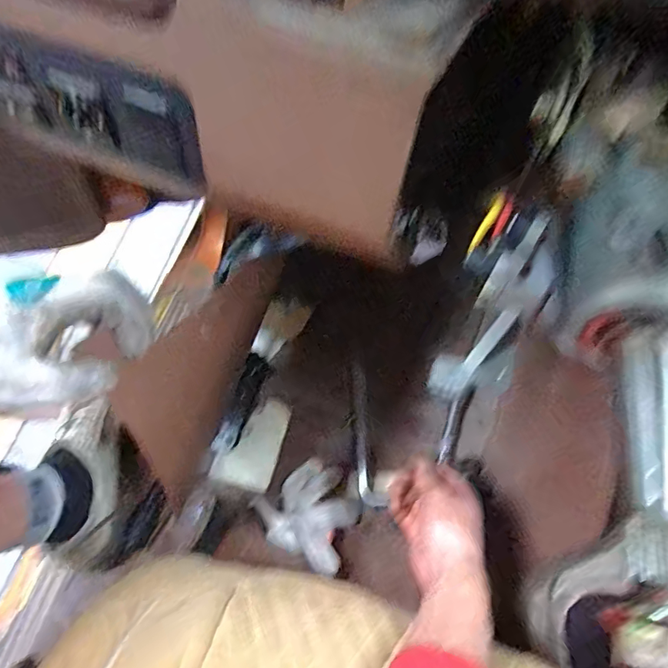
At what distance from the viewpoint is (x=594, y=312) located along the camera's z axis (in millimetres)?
161

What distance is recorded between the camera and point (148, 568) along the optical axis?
45.9 centimetres

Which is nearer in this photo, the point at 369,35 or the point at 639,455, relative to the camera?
the point at 639,455

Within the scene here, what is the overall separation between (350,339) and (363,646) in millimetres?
381

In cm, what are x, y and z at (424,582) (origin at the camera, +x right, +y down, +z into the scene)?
(8.2, 22.4, 44.2)

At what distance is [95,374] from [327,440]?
416mm

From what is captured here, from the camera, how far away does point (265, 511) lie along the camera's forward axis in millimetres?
608

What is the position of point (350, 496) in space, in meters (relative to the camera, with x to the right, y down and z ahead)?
(0.022, 0.217, 0.653)

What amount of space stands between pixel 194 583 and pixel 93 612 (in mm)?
81

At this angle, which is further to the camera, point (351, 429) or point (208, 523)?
point (351, 429)

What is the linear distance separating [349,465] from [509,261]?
1.750 ft

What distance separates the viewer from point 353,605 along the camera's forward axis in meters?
0.449

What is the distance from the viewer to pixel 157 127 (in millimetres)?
217

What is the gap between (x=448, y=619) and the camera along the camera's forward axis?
1.293 feet

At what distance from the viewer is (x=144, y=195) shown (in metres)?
0.688

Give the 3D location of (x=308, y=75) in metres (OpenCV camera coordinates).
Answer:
(-0.011, -0.106, 0.201)

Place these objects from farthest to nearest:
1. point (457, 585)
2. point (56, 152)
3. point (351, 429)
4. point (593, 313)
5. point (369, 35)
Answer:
point (351, 429) → point (457, 585) → point (56, 152) → point (369, 35) → point (593, 313)

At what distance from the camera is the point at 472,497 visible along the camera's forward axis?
0.510 meters

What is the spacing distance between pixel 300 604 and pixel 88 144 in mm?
397

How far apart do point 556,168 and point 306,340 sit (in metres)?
0.535

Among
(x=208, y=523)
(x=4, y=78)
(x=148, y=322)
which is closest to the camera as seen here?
(x=4, y=78)

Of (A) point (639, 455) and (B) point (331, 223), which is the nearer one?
(A) point (639, 455)

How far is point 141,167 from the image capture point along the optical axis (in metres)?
0.250
